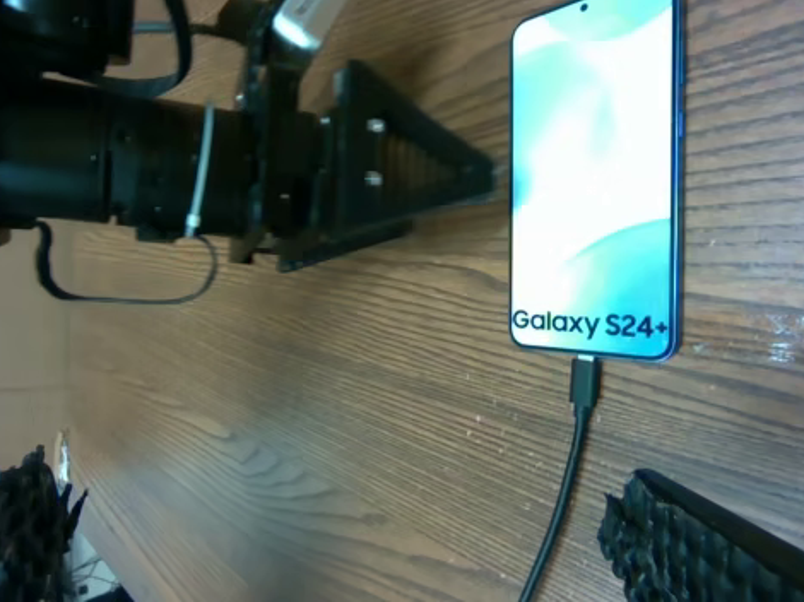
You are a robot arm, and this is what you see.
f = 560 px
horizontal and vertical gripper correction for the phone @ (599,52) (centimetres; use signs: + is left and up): -10, 7
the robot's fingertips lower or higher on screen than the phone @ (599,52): lower
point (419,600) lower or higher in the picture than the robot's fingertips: lower
